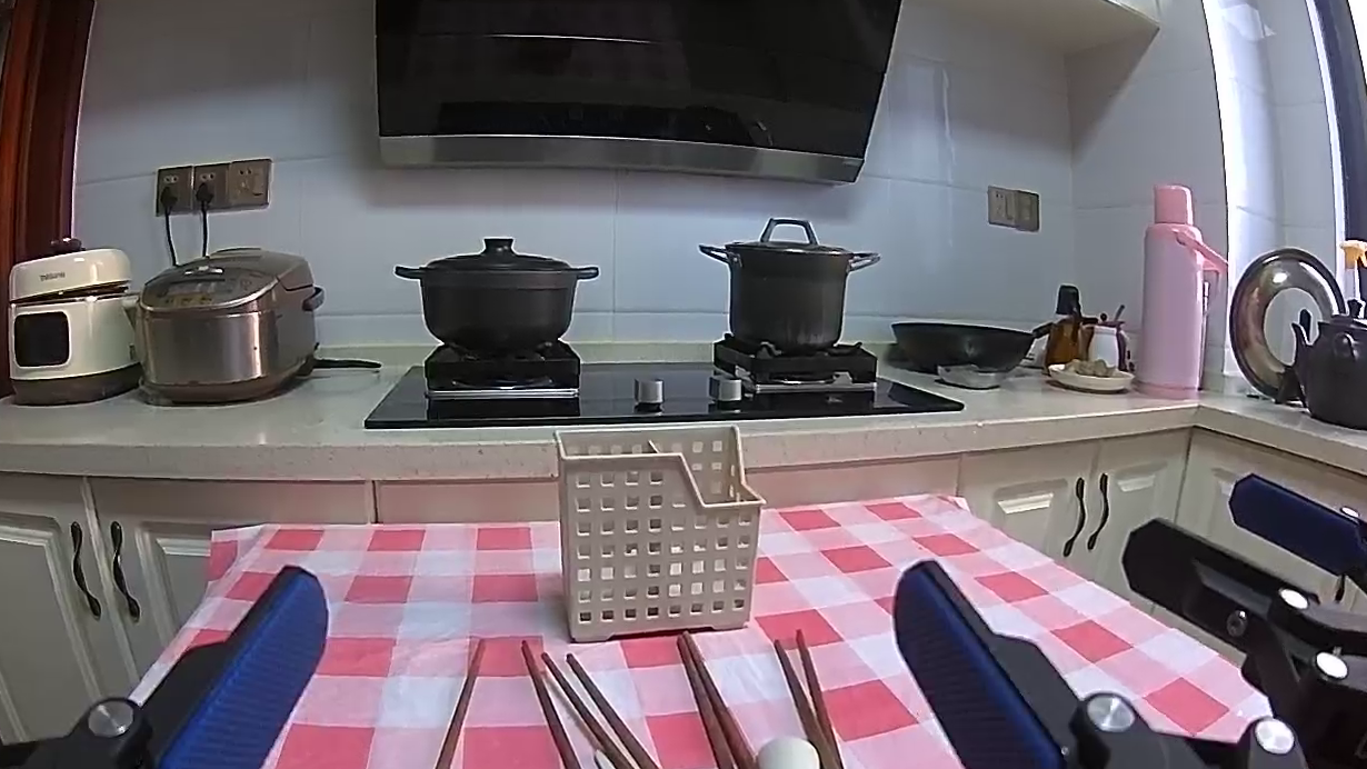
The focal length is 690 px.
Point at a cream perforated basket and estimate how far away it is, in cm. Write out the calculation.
Position in the image: (660, 512)
Edge pixels: (562, 537), (757, 527)
Apparent size = sqrt((757 - 562)**2 + (537 - 527)**2) = 195 px
Actual size ~ 14.4 cm
Depth = focal length * actual size / apparent size = 690 * 14.4 / 195 = 51.0 cm
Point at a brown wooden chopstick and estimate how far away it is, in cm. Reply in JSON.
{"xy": [445, 758], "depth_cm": 35.0}
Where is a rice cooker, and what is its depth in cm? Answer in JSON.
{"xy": [68, 302], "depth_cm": 81.2}
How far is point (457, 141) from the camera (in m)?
1.129
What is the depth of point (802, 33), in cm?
107.1
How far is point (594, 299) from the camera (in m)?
1.320
